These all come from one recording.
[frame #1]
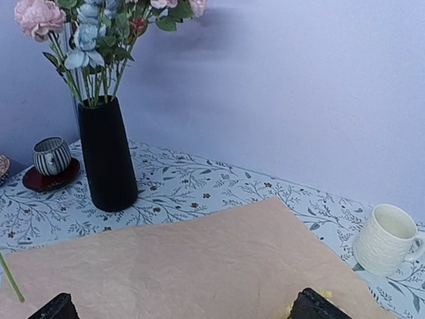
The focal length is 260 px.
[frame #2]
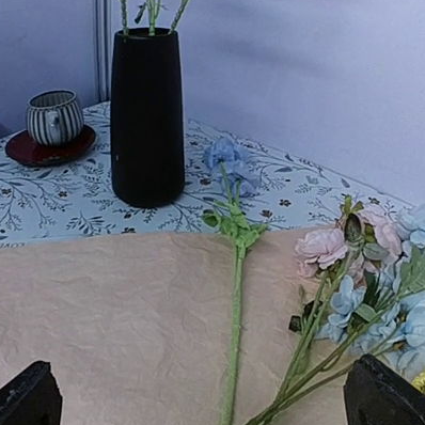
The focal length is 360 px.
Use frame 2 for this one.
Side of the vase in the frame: left.
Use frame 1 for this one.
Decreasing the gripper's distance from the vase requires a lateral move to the left.
